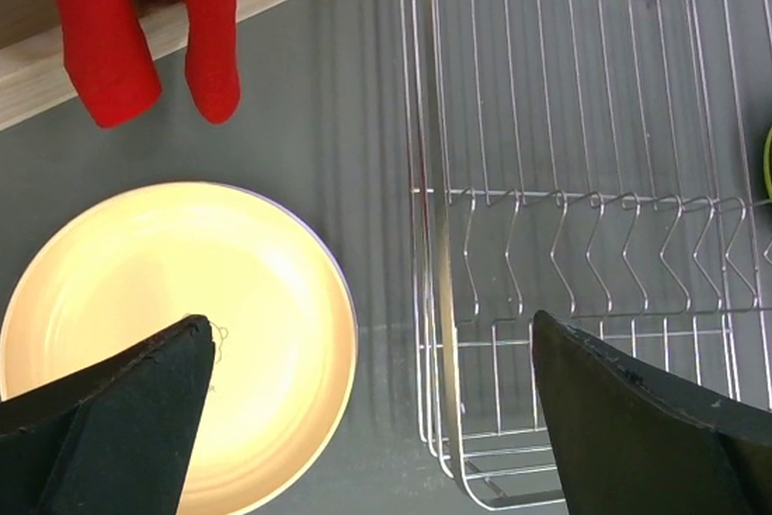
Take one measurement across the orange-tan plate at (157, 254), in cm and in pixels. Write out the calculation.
True size ≈ 19.9 cm
Edge pixels: (53, 235), (327, 440)
Size in the image = √((327 - 53)² + (440 - 235)²) = 342 px
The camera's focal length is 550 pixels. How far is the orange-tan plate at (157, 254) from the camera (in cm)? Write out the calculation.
Depth = focal length × true size / size in the image = 550 × 19.9 / 342 = 32.0 cm
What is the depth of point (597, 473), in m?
0.10
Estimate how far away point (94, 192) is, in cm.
34.9
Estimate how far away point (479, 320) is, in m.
0.41
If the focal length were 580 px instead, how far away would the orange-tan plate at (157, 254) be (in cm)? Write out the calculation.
Depth = focal length × true size / size in the image = 580 × 19.9 / 342 = 33.7 cm
